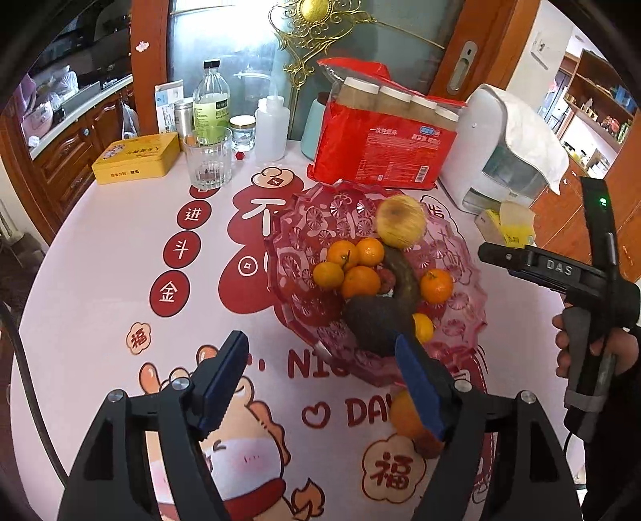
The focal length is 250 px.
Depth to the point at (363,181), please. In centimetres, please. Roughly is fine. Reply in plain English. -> The photo places the point at (363,181) at a depth of 42 centimeters.
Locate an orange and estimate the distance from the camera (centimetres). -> (405,417), 20 centimeters
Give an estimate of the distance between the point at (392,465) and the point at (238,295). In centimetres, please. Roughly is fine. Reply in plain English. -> The point at (392,465) and the point at (238,295) are 26 centimeters apart.
